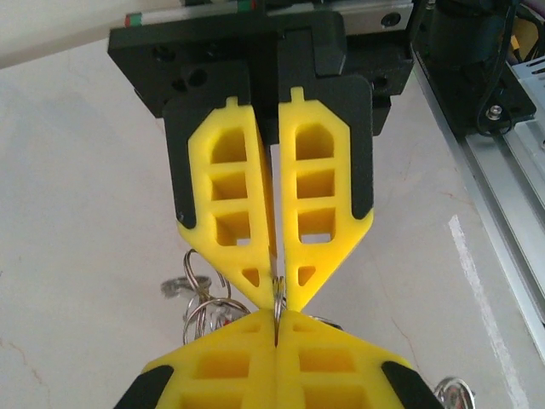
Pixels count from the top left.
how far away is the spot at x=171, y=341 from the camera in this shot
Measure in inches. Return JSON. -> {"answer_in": 11.0}
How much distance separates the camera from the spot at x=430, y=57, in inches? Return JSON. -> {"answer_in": 13.5}
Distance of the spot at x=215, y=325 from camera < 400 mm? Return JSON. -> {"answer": true}
